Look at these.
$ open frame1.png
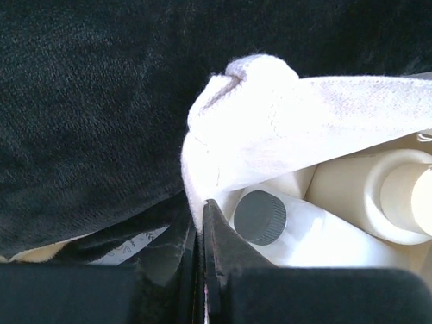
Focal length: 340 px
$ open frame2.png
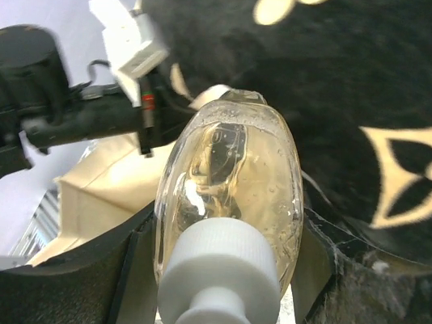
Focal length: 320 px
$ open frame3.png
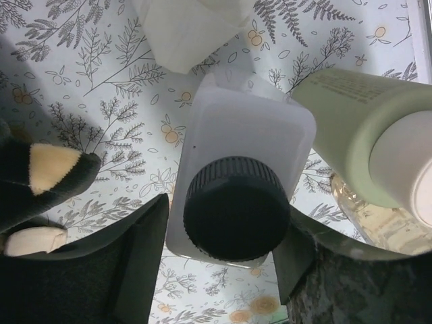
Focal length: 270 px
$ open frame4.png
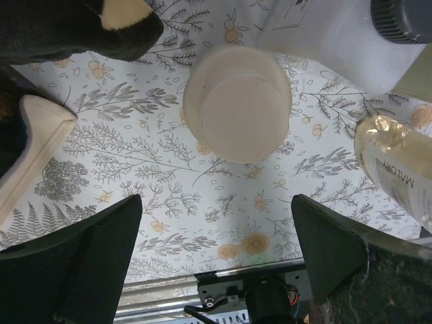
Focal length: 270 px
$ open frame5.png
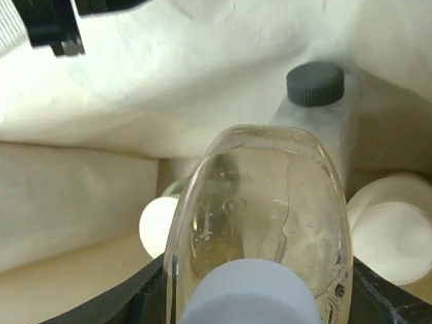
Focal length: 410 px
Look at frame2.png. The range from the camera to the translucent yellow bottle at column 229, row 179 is 4 in.
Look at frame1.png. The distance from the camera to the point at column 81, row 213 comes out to 7 in.
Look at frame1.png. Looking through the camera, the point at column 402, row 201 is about 8 in away.
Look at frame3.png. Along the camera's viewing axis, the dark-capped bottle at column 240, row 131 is 4 in out.
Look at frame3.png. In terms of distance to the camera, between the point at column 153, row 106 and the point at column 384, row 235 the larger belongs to the point at column 153, row 106.
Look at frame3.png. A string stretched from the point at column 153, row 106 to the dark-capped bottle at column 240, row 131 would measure 7 in.
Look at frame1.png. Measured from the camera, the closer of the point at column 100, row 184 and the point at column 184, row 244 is the point at column 184, row 244.
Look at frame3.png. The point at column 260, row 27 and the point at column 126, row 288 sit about 9 in from each other.
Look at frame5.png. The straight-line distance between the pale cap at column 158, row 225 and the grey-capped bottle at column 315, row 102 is 5 in.
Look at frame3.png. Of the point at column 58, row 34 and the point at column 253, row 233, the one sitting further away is the point at column 58, row 34.
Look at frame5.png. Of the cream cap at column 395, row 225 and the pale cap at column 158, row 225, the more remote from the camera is the pale cap.
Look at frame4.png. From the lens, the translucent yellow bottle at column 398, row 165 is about 9 in away.
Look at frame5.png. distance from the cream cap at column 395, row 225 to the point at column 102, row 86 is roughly 7 in
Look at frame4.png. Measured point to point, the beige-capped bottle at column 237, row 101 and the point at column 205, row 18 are 6 in apart.
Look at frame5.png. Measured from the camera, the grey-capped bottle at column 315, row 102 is 9 in away.
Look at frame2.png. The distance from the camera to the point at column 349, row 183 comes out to 13 in.
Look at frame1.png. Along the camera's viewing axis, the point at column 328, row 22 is 6 in out.
